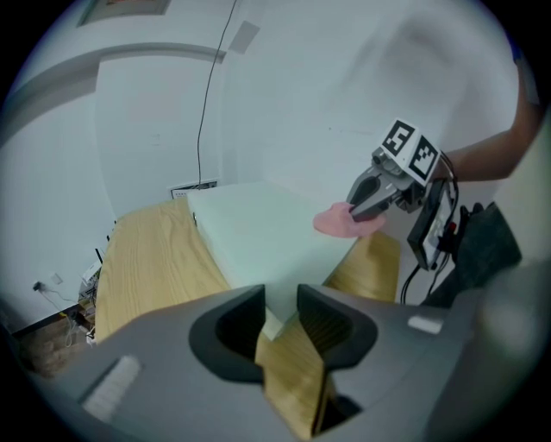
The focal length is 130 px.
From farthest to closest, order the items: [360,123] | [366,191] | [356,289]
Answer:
[360,123]
[366,191]
[356,289]

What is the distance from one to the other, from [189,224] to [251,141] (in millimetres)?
554

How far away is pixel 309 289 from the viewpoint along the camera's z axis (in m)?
0.10

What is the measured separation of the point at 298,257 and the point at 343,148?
36.8 centimetres

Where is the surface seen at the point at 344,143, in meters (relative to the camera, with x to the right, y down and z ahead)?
(0.205, -0.231, 0.328)

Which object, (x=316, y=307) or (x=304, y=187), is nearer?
(x=316, y=307)

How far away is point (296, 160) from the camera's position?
1.547ft

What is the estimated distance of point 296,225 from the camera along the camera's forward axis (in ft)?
0.67

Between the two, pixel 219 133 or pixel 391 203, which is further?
pixel 219 133

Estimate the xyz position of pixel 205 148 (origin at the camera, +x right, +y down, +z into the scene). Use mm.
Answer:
(-397, -414, 635)

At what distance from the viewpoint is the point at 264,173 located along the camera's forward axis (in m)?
0.63

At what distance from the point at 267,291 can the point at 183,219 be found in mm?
289

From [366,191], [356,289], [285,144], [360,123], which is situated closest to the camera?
[356,289]

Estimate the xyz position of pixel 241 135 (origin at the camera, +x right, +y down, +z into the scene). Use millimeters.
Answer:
(-193, -487, 658)

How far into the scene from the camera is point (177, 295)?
0.453 ft

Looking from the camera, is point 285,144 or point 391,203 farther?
point 285,144

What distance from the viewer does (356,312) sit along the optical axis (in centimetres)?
5.5

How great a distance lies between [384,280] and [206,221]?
0.33 metres

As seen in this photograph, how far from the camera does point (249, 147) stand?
2.107 feet

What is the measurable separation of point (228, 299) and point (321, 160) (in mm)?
453

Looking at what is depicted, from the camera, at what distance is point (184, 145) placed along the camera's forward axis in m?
0.56

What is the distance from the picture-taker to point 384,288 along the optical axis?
0.568 ft

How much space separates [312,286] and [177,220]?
13.17 inches
